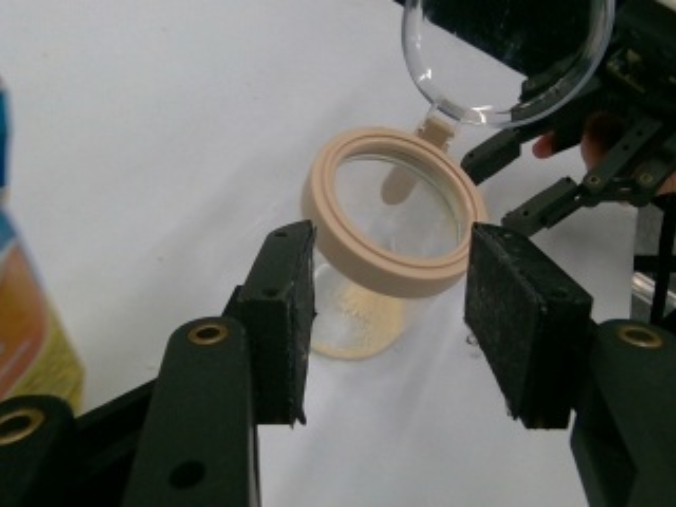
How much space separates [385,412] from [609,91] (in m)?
0.208

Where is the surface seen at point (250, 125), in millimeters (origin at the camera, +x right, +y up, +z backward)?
(-60, 88, -315)

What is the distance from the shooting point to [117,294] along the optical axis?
0.227 m

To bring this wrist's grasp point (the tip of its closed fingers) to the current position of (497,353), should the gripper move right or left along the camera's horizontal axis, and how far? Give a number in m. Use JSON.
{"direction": "right", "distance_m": 0.018}

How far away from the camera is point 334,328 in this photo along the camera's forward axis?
0.253 metres

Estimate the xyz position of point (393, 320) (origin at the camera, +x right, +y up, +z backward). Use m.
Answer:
(0.032, -0.038, -0.263)

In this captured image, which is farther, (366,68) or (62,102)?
(366,68)

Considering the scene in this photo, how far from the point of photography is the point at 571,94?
0.187 m

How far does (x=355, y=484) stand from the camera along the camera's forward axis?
212mm

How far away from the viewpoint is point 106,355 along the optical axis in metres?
0.211

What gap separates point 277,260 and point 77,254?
0.185 meters

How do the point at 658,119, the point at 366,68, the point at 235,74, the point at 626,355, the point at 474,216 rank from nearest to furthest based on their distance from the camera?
1. the point at 626,355
2. the point at 474,216
3. the point at 658,119
4. the point at 235,74
5. the point at 366,68

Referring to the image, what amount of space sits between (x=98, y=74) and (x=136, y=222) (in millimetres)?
121

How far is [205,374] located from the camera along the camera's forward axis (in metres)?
0.065

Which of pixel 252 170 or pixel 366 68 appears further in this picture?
pixel 366 68

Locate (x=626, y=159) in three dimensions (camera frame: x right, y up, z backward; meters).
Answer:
(0.143, 0.047, -0.223)

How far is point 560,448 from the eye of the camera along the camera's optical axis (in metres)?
0.253

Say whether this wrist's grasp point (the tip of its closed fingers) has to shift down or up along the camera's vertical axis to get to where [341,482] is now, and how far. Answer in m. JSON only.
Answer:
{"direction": "down", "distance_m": 0.100}

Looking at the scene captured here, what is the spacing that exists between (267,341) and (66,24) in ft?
1.116

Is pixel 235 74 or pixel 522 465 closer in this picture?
pixel 522 465

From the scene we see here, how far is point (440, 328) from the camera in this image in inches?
10.77

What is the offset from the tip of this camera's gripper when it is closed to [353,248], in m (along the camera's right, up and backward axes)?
(-0.006, 0.008, -0.058)

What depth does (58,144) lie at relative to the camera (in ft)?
0.861

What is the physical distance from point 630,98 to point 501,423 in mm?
185

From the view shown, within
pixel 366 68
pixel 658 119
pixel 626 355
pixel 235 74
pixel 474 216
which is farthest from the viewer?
pixel 366 68

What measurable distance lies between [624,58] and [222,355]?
26.0cm

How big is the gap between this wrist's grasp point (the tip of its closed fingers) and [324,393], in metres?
0.137
